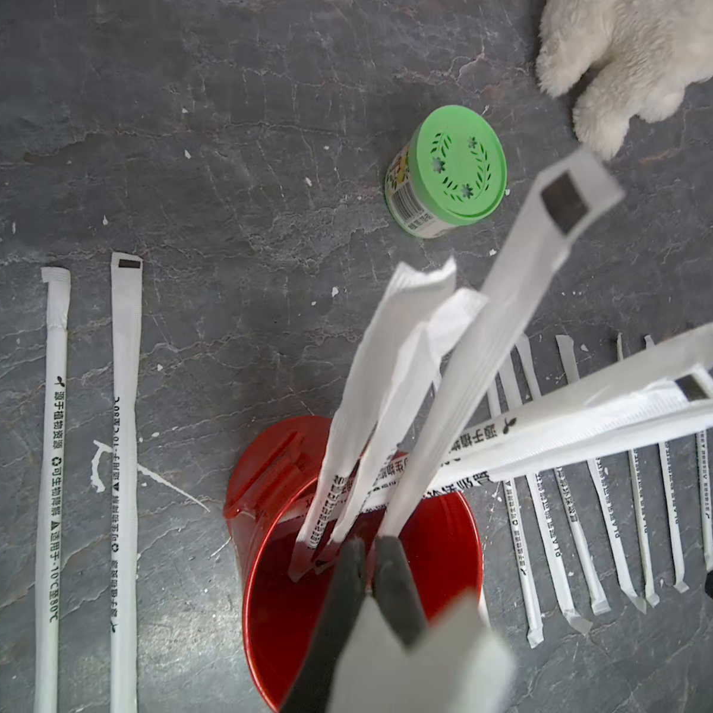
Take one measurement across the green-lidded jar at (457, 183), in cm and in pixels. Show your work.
Real span ~ 6.7 cm
Edges: (406, 145), (492, 210)
Apparent span = sqrt((492 - 406)**2 + (210 - 145)**2) = 108 px
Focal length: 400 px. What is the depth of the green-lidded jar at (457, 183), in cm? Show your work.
Distance = focal length * real span / apparent span = 400 * 6.7 / 108 = 24.8 cm
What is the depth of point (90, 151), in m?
0.215
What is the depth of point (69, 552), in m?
0.202
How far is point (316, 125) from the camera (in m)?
0.267
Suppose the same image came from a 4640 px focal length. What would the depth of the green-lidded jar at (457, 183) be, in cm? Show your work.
Distance = focal length * real span / apparent span = 4640 * 6.7 / 108 = 287.9 cm
